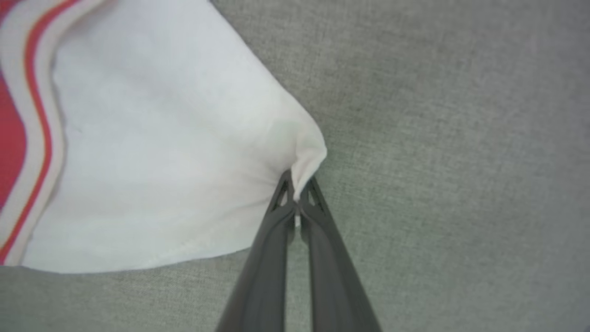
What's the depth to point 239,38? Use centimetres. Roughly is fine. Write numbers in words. Ten centimetres
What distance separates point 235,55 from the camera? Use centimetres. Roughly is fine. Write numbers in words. Ten centimetres
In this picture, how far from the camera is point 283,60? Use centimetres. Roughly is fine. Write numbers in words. Ten centimetres
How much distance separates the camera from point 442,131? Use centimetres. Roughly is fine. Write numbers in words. Eleven centimetres
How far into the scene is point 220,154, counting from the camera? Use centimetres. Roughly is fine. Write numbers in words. Eleven centimetres
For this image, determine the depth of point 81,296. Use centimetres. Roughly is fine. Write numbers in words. Thirteen centimetres
